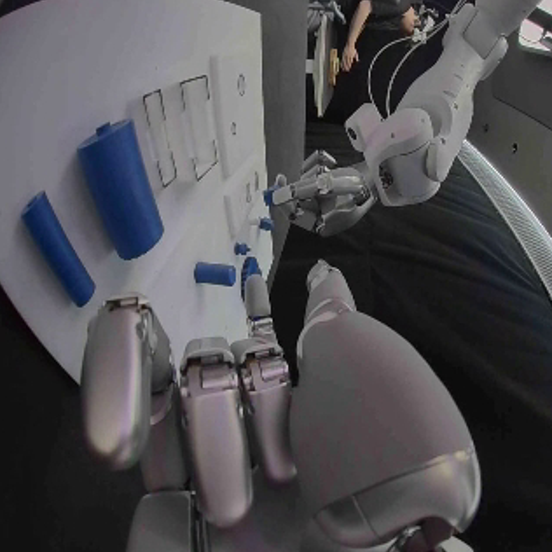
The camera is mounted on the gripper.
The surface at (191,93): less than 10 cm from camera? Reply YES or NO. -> NO
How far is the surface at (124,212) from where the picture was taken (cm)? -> 11.1 cm
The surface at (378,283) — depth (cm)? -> 90.5 cm
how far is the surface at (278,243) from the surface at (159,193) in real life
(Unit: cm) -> 42.2 cm
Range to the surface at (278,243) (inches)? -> 22.6 in
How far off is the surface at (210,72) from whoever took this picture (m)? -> 0.195 m
